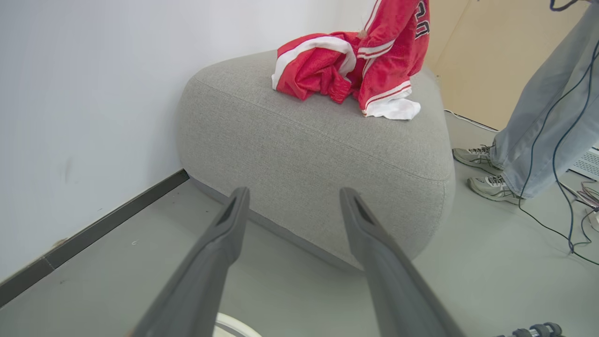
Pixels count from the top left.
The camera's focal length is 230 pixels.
From this vantage point, how far off is the seat seen at (303, 140)? [meters]
Write NOT_FOUND for anything that's not in the picture.
=> 0.369
Does this frame include the clothing? (Y/N)
=> Y
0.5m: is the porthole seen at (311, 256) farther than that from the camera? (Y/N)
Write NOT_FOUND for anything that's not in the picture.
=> NOT_FOUND
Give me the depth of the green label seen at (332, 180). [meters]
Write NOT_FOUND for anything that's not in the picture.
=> NOT_FOUND
